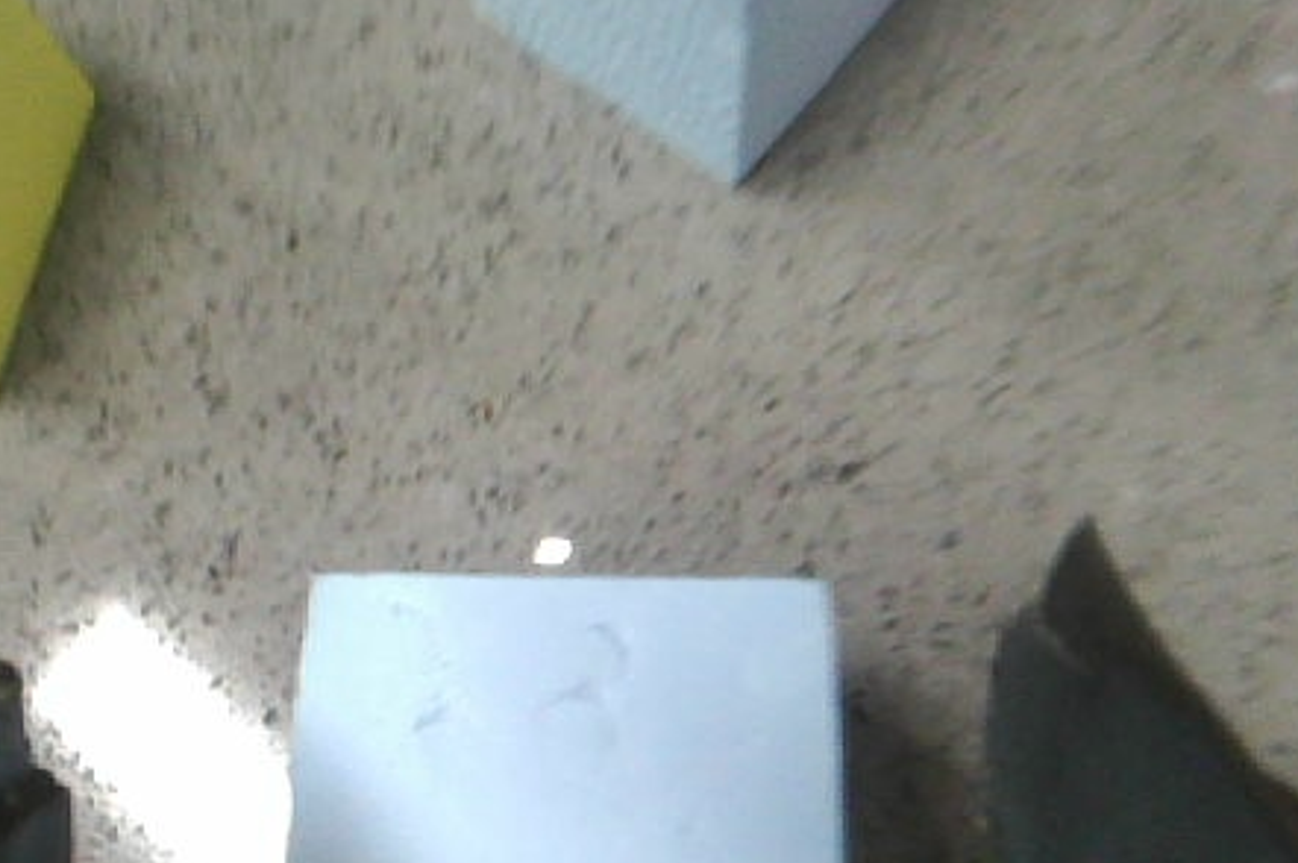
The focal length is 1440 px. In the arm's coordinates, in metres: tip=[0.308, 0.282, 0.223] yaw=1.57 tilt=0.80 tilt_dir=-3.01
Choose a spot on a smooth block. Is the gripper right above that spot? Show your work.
Smooth block: pixel (568, 838)
Going straight down, the gripper lands at: (569, 817)
Gap right in the image: about 0.000 m
Gap up in the image: about -0.002 m
Image right, in the arm's axes = (cos(yaw), sin(yaw)) = (cos(1.57), sin(1.57)) = (0.001, 1.000)
Image up, in the arm's axes = (-sin(yaw), cos(yaw)) = (-1.000, 0.001)
Move = gap right * image right + gap up * image up = 0.000 * (0.001, 1.000) + (-0.002) * (-1.000, 0.001) = (0.002, 0.000) m
Goal = tip + move = (0.308, 0.282) + (0.002, 0.000) = (0.310, 0.282) m
Length of the move = sqrt(0.002^2 + 0.000^2) = 0.002 m
Lined up (within 0.02 m)? 0.002 < 0.02, so yes
